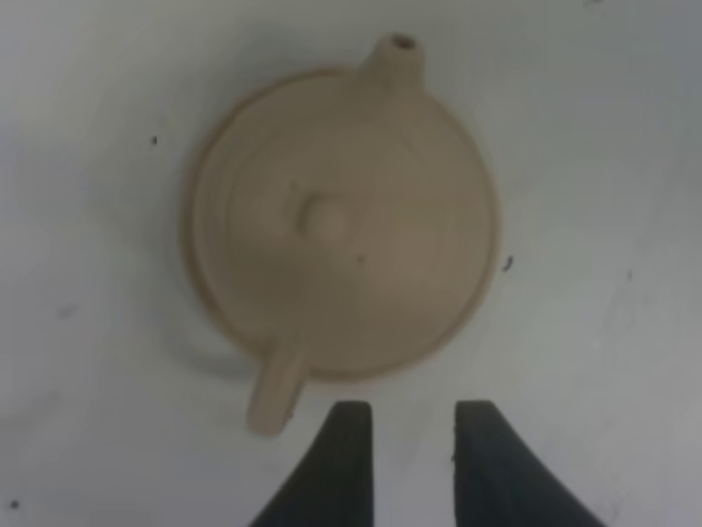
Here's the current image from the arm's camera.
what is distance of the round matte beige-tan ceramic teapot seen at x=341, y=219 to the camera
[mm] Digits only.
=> 247
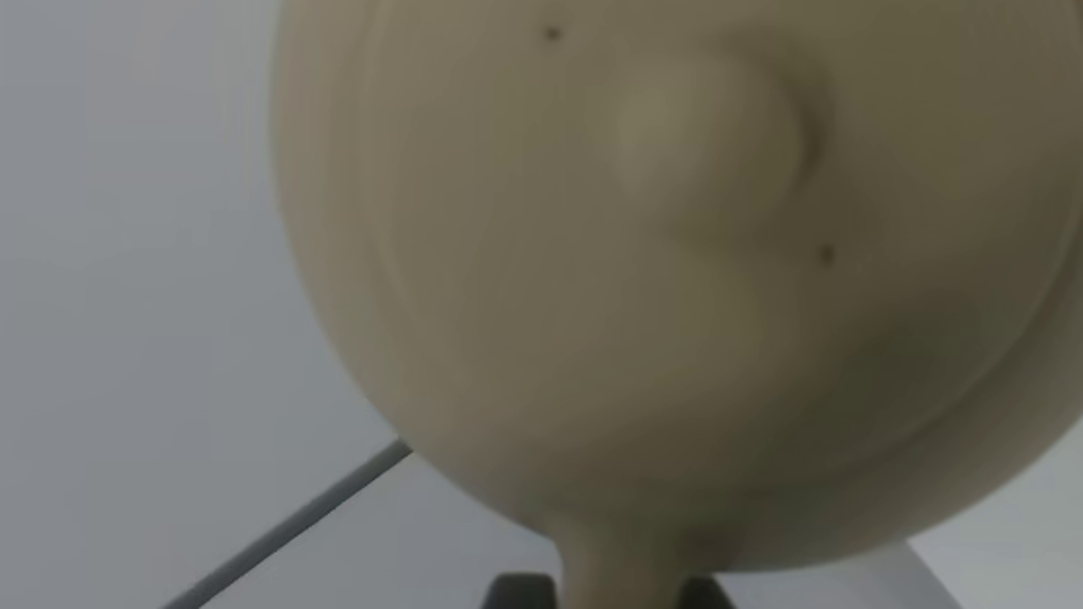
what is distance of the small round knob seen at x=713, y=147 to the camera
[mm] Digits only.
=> 87
